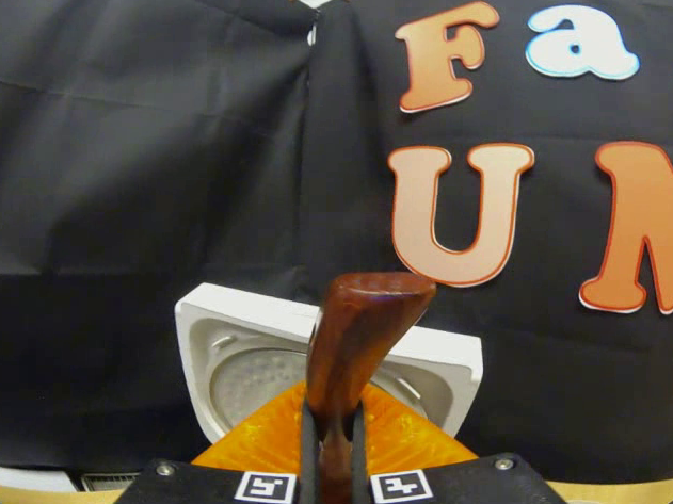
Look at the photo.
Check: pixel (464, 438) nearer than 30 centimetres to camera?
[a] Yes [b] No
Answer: b
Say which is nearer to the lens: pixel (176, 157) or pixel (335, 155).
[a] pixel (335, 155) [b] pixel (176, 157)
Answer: b
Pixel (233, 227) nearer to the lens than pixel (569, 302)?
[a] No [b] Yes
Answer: a
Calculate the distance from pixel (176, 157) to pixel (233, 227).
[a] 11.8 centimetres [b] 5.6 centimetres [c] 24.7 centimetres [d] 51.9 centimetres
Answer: c
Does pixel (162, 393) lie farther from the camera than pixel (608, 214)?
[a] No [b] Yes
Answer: b
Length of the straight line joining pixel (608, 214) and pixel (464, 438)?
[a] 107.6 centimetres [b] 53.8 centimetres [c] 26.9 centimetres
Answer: b
